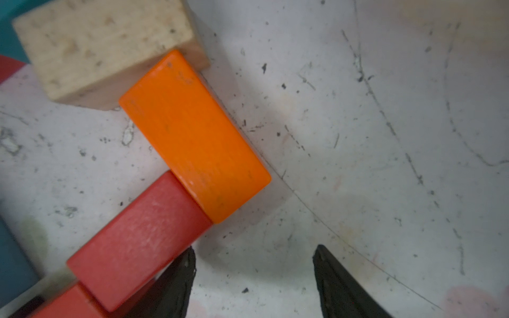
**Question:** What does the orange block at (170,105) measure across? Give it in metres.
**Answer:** 0.029

